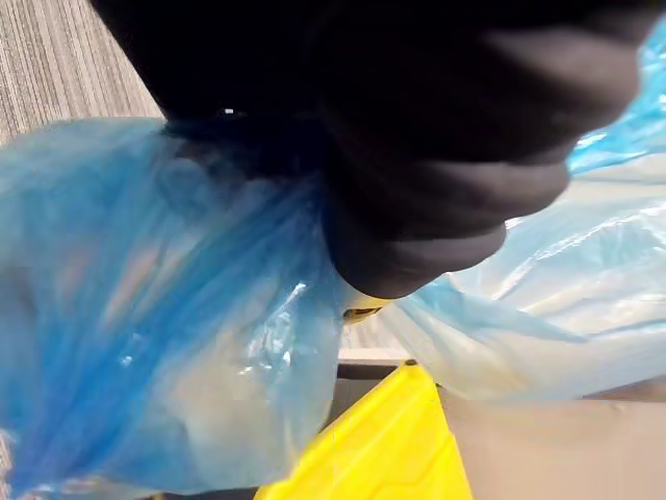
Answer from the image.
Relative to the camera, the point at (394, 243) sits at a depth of 7 centimeters.
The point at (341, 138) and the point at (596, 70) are 4 centimeters apart.
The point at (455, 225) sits 7 centimeters from the camera.
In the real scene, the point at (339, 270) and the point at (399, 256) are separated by 2 centimeters, point to point.
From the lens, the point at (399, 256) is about 8 centimeters away.
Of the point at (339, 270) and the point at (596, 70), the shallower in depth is the point at (596, 70).
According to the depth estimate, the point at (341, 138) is 6 centimeters from the camera.
